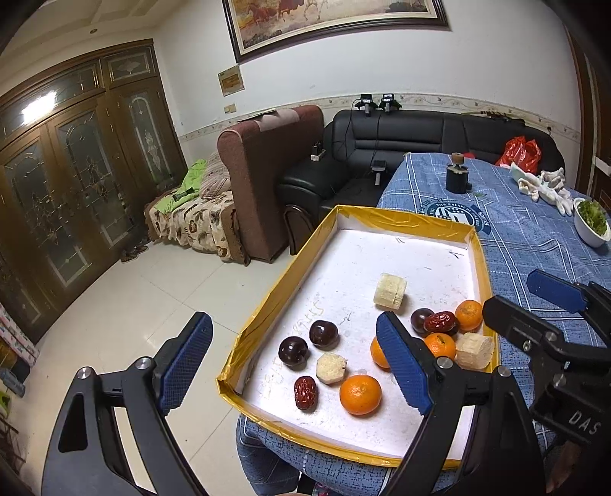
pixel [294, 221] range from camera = 5ft
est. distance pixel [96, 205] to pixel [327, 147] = 8ft
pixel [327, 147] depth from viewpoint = 5ft
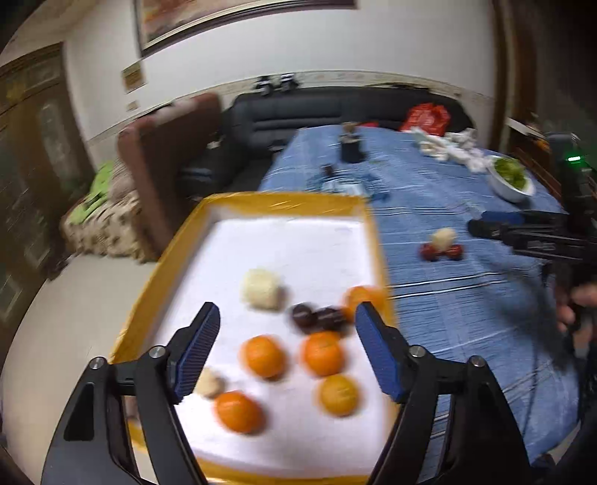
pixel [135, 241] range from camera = 4ft
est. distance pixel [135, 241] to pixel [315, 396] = 5ft
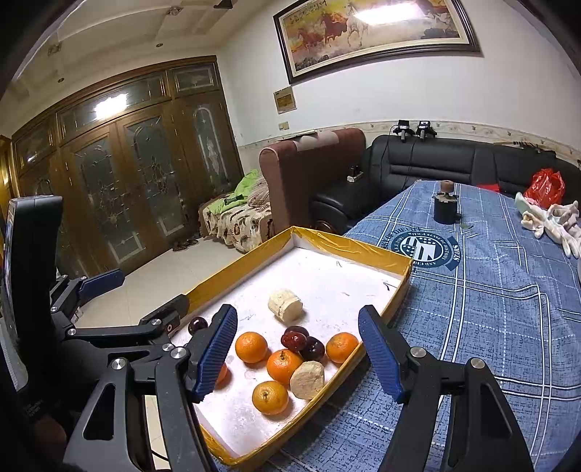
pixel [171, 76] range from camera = 7ft
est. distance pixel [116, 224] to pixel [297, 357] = 10ft
